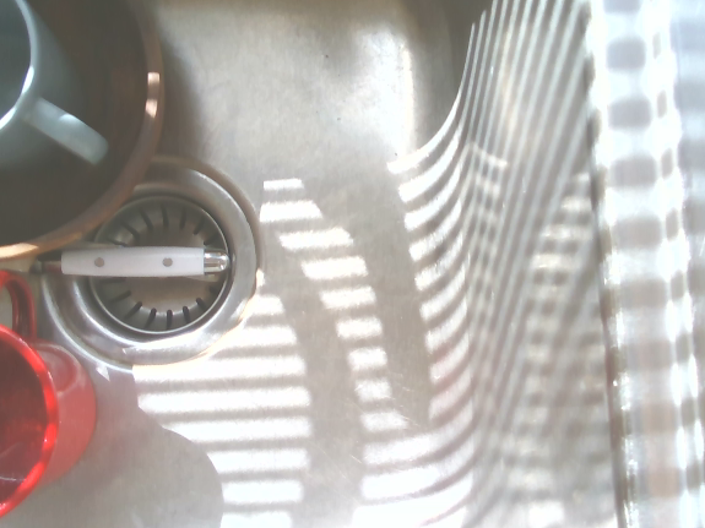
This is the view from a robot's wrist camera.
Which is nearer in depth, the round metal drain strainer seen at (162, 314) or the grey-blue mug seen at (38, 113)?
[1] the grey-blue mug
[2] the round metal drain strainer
[1]
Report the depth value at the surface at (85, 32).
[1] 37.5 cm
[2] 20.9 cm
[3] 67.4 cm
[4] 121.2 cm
[1]
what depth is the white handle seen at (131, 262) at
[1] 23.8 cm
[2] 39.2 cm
[2]
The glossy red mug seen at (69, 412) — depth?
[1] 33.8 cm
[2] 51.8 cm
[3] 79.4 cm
[1]
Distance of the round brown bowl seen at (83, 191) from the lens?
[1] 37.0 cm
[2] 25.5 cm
[1]
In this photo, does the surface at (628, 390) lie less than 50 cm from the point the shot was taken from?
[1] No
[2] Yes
[2]
